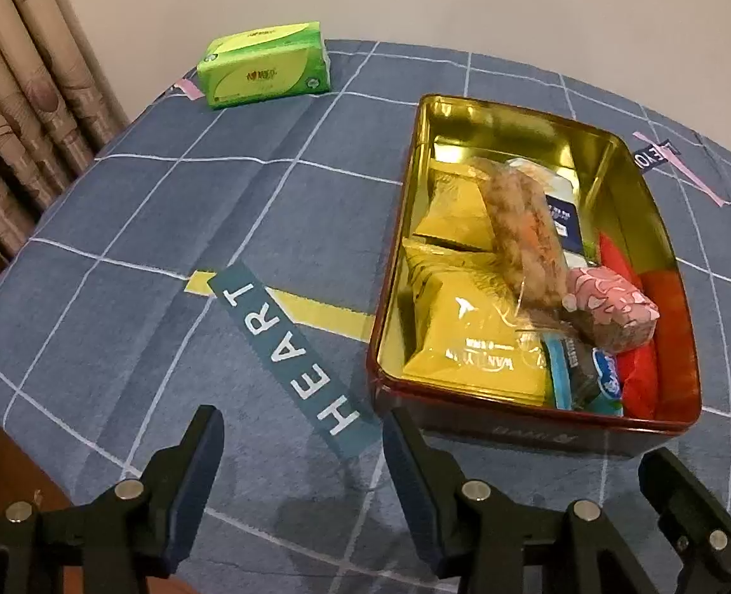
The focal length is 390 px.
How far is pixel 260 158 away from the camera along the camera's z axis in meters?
0.311

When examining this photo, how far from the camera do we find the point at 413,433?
9.8cm

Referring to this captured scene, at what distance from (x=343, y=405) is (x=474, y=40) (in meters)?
0.482

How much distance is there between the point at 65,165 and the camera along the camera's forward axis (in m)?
0.618

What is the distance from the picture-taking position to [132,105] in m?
0.668

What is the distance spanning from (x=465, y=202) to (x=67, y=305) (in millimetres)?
298

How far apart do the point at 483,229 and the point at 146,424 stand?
0.228 meters

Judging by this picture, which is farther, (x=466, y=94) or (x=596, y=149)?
(x=466, y=94)

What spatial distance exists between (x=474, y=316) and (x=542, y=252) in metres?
0.047

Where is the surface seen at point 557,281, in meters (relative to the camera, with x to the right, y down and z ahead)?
(0.092, -0.008, 0.170)

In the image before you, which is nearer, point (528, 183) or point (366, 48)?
point (528, 183)

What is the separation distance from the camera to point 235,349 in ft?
0.693

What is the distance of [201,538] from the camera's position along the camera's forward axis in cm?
15.3

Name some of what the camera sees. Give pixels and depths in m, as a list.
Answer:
- pink wrapped block (610,306): 0.154 m
- green tissue pack (265,63): 0.336 m
- gold-lined red tin (512,122): 0.279 m

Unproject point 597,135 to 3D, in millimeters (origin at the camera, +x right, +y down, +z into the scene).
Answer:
(196, -130, 260)

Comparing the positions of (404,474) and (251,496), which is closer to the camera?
(404,474)

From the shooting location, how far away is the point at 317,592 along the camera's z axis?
0.465 feet

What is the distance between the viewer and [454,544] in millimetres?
64
